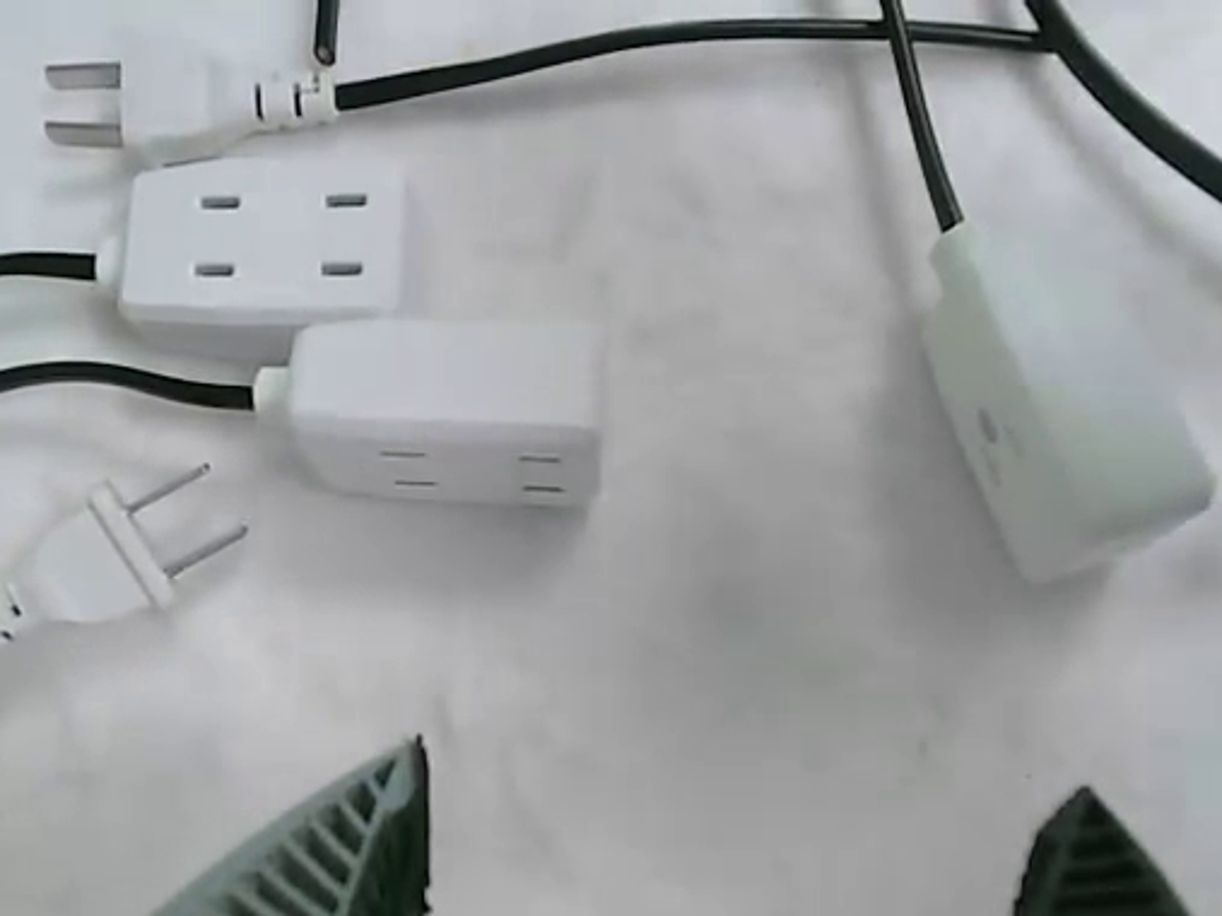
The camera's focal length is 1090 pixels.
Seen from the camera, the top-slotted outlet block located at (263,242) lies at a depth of 170 millimeters.
